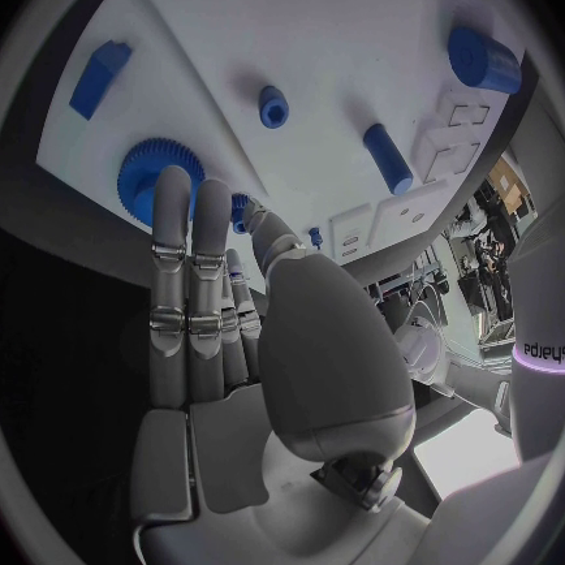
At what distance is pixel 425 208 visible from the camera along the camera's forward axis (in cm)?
20.1

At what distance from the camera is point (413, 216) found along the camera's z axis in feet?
0.704

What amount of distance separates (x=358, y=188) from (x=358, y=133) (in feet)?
0.218

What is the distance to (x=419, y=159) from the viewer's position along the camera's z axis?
4.85 inches

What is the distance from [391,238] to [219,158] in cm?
29.9

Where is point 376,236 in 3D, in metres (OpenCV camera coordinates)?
(0.146, -0.057, 0.246)

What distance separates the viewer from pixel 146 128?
0.207ft

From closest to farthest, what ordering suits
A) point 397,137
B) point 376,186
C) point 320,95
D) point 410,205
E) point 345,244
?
1. point 320,95
2. point 397,137
3. point 376,186
4. point 410,205
5. point 345,244

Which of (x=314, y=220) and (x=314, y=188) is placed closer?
(x=314, y=188)

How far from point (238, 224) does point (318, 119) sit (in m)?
0.083

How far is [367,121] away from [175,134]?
116mm

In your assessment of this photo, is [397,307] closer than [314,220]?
No

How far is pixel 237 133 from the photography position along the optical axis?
0.255ft

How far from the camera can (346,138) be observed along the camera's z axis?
0.095 meters

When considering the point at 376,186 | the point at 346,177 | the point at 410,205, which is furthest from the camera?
the point at 410,205

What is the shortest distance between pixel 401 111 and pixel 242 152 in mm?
111

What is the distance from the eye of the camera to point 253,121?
0.074 meters

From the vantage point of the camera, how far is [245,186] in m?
0.125

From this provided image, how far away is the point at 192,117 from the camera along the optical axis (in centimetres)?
7.0

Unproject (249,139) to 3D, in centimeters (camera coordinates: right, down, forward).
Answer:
(-1.8, -6.3, 8.3)

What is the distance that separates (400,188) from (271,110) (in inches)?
3.05

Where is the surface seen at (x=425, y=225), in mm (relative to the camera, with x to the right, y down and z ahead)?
(276, -87, 267)

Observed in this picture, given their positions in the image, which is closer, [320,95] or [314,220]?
[320,95]
